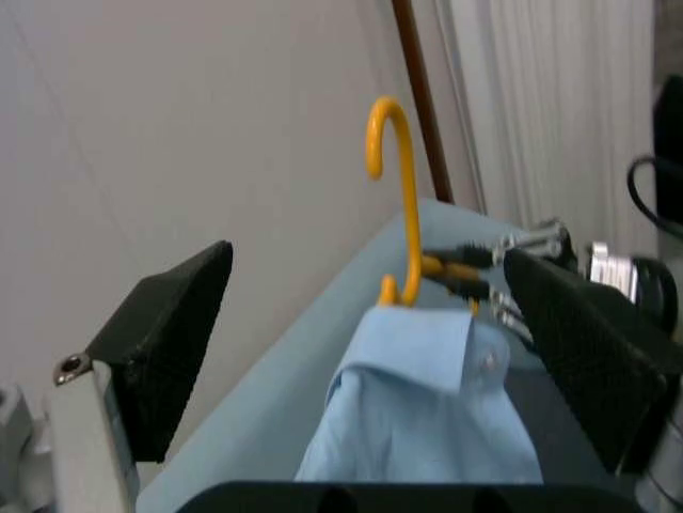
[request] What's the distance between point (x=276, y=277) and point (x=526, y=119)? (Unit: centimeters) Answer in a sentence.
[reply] The straight-line distance between point (x=276, y=277) and point (x=526, y=119) is 94.3 centimetres.
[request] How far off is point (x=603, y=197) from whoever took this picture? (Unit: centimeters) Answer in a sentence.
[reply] Looking through the camera, point (x=603, y=197) is about 111.8 centimetres away.
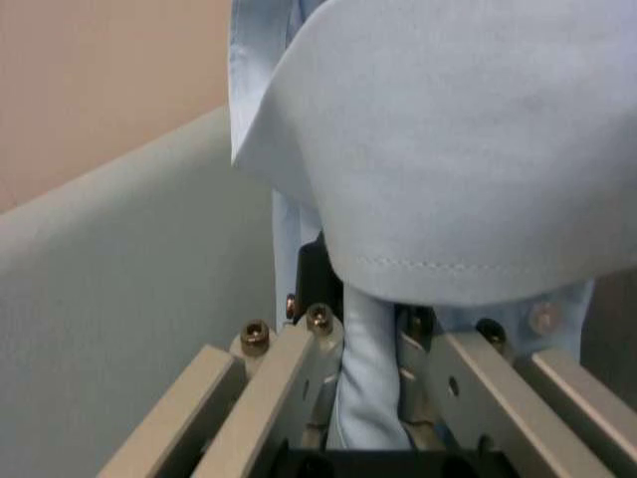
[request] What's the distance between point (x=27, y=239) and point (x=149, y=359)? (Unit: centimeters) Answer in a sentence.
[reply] The straight-line distance between point (x=27, y=239) and point (x=149, y=359) is 19.7 centimetres.
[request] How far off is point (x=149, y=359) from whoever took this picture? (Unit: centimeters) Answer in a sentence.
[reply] Looking through the camera, point (x=149, y=359) is about 49.0 centimetres away.
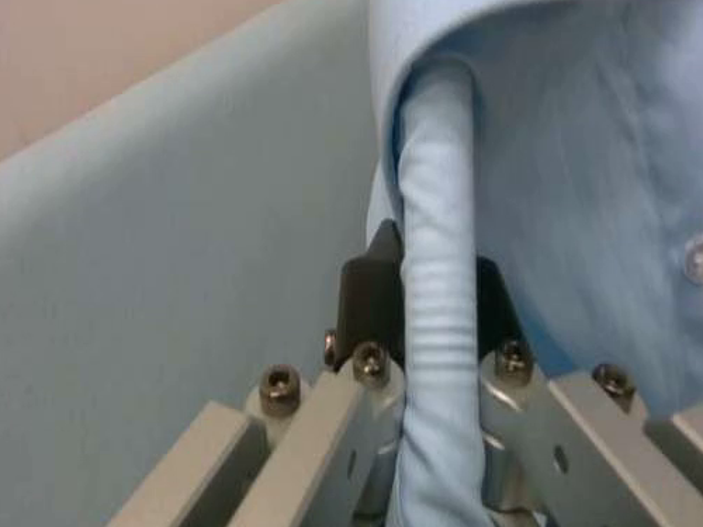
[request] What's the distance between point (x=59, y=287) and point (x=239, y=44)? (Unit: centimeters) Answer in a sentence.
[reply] The straight-line distance between point (x=59, y=287) and point (x=239, y=44) is 31.5 centimetres.
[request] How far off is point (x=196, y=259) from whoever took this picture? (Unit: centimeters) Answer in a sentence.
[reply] Looking through the camera, point (x=196, y=259) is about 54.3 centimetres away.
